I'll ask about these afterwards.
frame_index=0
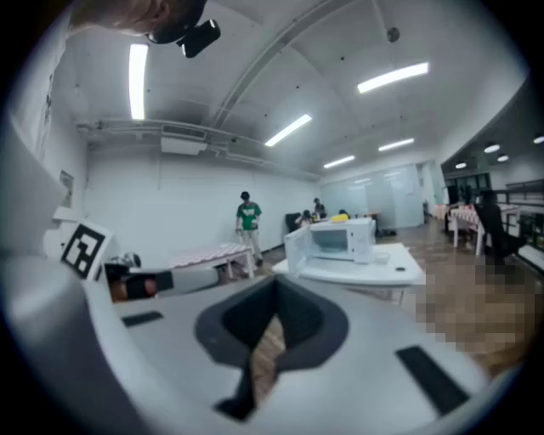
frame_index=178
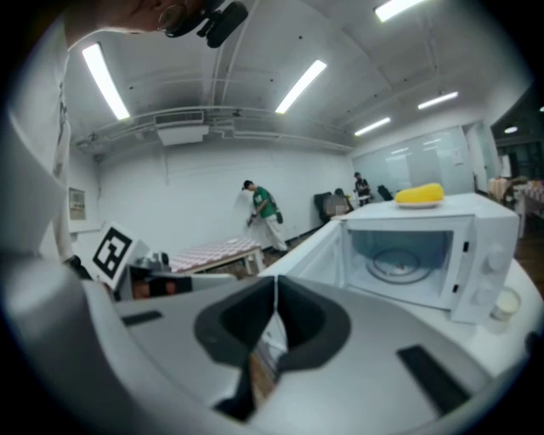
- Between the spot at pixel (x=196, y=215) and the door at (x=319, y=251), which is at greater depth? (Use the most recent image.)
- The spot at pixel (x=196, y=215)
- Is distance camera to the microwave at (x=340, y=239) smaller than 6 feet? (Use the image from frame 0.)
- Yes
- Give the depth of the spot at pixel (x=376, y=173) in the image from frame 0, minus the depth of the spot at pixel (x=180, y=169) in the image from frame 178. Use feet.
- 6.3 feet
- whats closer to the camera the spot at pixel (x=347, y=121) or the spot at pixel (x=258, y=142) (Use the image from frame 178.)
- The spot at pixel (x=258, y=142)
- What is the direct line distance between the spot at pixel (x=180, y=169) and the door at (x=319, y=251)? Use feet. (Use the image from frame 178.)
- 10.6 feet
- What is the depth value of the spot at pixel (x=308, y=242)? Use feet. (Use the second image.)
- 0.8 feet
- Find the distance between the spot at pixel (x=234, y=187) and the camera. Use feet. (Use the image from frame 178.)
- 9.5 feet
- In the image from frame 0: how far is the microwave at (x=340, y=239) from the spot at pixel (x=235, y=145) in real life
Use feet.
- 12.4 feet
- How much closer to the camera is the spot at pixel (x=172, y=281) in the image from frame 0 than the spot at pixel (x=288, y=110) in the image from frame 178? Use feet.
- 9.9 feet
